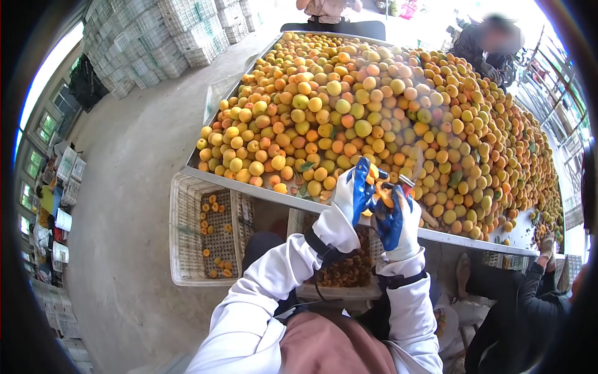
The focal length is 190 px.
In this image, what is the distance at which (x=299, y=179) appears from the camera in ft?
1.848

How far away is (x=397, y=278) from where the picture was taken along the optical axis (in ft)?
0.994

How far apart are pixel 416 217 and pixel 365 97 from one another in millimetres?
375

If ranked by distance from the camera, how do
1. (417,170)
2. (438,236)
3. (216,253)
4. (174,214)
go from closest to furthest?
1. (417,170)
2. (438,236)
3. (174,214)
4. (216,253)

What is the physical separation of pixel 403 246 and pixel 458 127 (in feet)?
1.263

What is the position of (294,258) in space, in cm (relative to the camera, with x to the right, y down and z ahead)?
(-2.1, 13.1, 33.2)

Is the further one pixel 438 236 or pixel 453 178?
pixel 453 178

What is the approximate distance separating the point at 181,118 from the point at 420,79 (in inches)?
62.22

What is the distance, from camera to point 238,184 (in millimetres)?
523

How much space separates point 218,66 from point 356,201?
1975 millimetres

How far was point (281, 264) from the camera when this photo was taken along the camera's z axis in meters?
0.328

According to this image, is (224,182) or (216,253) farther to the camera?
(216,253)

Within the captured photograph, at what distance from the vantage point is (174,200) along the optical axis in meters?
0.733

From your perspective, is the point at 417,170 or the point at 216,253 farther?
the point at 216,253

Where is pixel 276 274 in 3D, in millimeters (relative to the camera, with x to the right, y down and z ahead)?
(-56, 161, 323)

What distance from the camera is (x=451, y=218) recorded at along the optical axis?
17.32 inches

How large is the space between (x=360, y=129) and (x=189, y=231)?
86.4 centimetres

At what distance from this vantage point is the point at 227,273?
2.537 feet

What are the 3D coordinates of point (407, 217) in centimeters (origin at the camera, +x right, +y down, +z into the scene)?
(17.2, 5.3, 29.1)

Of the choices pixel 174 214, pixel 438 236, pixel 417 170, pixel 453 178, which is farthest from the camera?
pixel 174 214

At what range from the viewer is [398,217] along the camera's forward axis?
29.3cm

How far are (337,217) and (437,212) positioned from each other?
1.188 ft

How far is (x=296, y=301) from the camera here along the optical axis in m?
0.475
